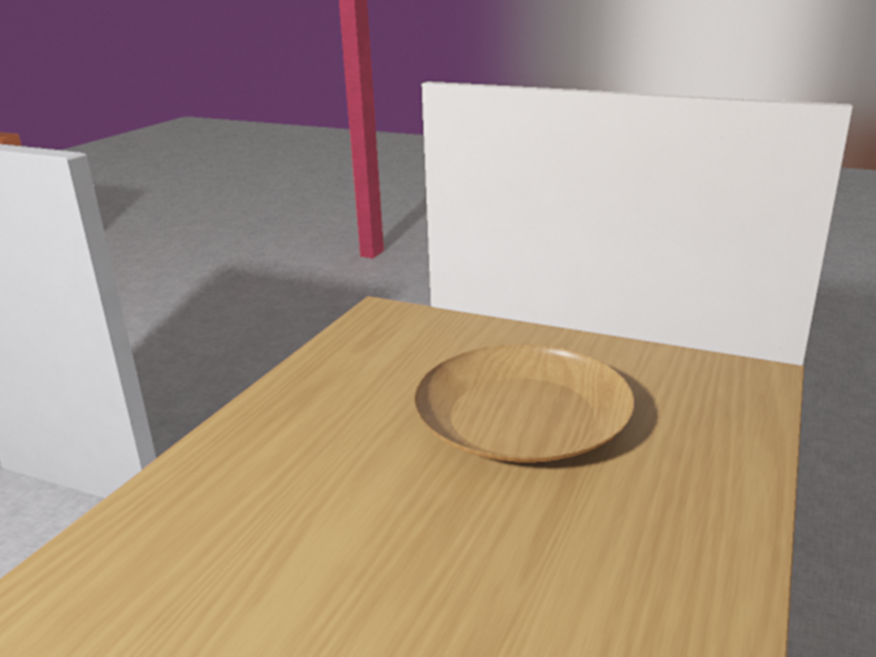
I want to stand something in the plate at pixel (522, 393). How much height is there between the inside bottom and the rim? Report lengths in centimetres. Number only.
2.8
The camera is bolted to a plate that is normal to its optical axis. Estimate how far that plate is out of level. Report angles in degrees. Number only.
64
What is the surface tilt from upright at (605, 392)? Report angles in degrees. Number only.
61
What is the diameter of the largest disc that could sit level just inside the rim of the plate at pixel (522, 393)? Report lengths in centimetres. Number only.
25.6
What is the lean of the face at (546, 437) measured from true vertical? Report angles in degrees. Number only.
90
